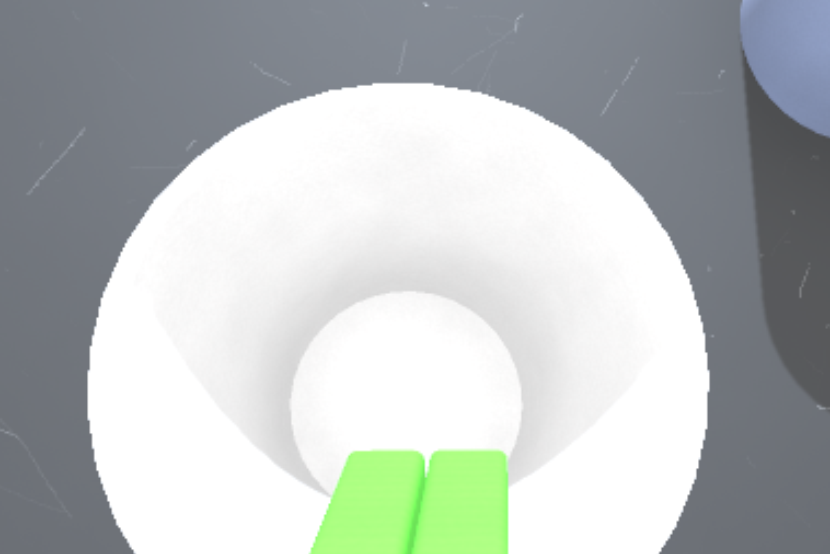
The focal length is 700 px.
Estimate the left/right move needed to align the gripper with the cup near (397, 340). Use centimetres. 1.8 centimetres to the left
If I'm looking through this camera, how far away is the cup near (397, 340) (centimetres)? Around 17.9 centimetres
